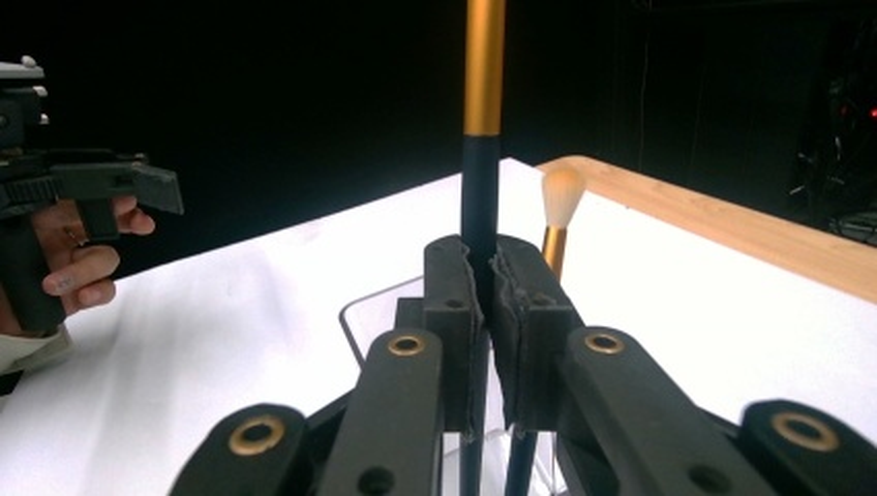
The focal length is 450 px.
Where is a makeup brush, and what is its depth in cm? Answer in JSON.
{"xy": [565, 180], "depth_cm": 13.4}
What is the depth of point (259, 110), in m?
0.842
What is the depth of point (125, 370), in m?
0.313
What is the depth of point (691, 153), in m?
1.402
